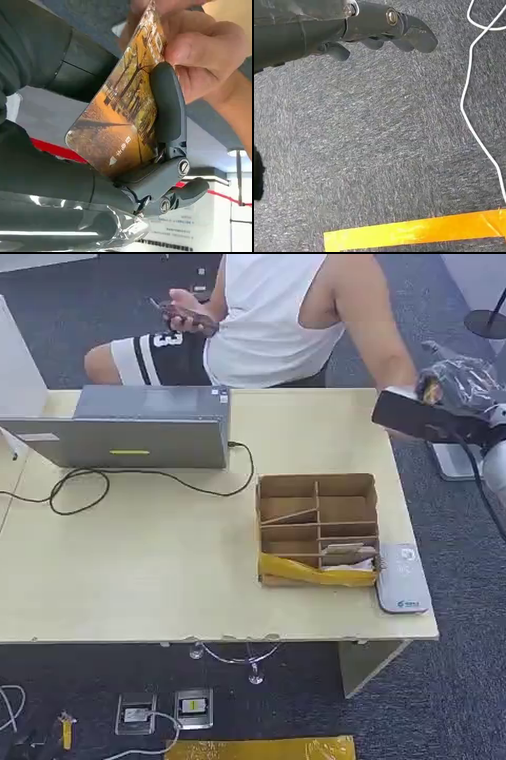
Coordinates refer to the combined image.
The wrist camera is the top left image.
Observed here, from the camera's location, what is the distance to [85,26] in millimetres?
1532

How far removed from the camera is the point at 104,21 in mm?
1461

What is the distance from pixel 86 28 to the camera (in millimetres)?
1544

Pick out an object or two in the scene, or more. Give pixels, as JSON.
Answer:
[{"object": "card", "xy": [120, 118]}]

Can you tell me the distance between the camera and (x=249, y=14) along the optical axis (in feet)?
1.190

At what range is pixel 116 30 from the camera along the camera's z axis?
1.495m

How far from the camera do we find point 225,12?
14.59 inches

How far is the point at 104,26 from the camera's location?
1498 millimetres
